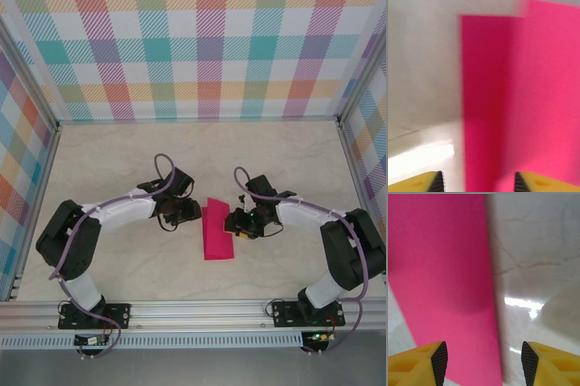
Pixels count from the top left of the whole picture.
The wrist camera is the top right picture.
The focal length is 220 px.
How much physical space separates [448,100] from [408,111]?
0.020 meters

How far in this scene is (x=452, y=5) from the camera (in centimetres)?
10.0

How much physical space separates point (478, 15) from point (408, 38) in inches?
1.36

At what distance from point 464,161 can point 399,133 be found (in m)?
0.040

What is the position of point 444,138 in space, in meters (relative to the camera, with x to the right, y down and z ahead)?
(-0.021, 0.022, 0.115)

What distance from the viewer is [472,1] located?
0.341 ft

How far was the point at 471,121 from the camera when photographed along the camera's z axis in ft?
0.379

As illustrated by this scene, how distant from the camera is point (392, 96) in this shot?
98mm

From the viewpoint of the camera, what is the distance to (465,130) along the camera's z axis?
118mm

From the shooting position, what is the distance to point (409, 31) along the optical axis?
9.5 cm

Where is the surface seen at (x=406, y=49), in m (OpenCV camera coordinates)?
(-0.034, -0.020, 0.096)

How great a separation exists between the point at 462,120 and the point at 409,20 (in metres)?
0.055

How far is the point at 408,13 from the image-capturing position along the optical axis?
93 mm

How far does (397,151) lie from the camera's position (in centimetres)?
10.5

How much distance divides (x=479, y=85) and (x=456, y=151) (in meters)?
0.040

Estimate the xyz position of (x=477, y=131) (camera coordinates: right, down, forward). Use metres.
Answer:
(-0.004, 0.019, 0.115)

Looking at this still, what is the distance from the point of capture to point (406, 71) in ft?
0.322

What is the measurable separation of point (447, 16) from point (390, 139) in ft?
0.207
